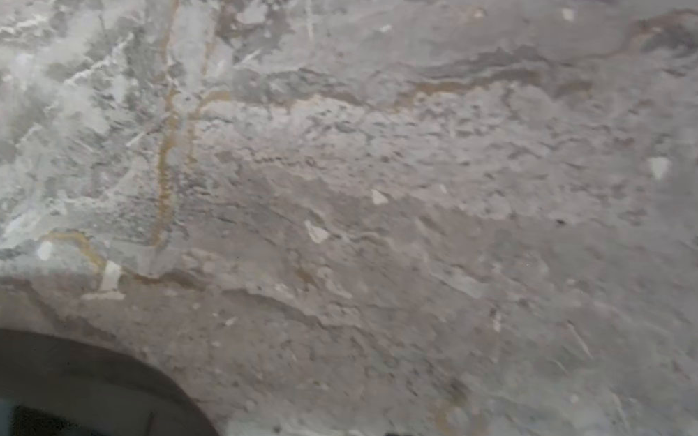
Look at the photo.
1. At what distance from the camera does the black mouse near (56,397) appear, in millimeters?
88mm
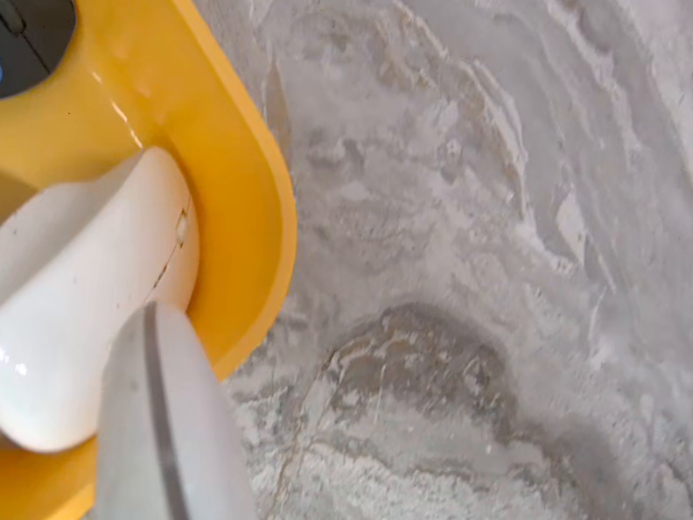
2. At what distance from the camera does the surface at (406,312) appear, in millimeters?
304mm
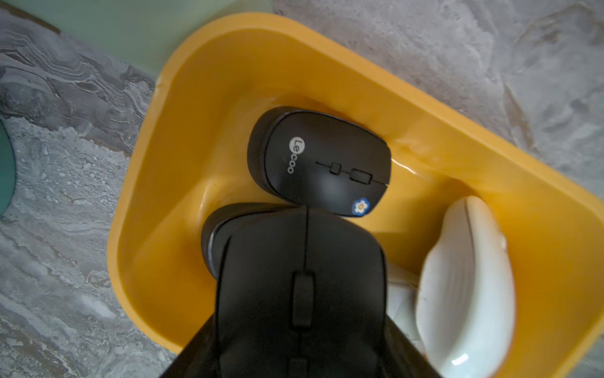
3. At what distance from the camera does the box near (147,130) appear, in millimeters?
94mm
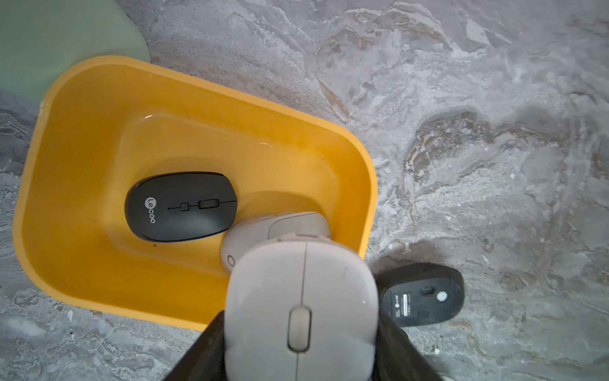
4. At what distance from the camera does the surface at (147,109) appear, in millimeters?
200mm
